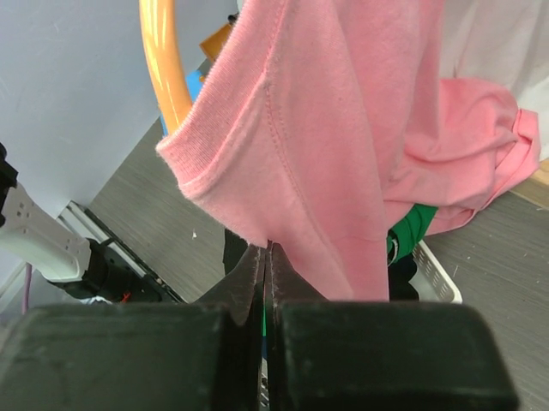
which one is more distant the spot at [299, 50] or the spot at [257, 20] spot at [299, 50]
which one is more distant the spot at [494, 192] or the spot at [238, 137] spot at [494, 192]
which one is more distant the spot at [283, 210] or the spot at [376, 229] spot at [376, 229]
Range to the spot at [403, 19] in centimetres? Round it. 17
